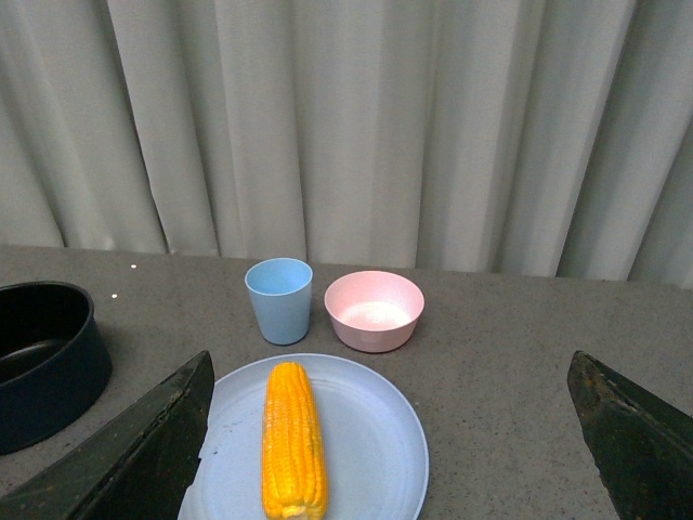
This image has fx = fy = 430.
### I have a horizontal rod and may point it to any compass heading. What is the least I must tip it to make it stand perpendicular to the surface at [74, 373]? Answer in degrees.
6

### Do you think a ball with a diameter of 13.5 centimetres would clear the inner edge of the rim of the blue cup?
No

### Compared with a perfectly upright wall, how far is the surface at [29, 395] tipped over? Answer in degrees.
7

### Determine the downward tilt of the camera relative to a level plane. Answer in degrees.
31

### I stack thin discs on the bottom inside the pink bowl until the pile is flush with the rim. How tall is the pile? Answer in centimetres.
4.4

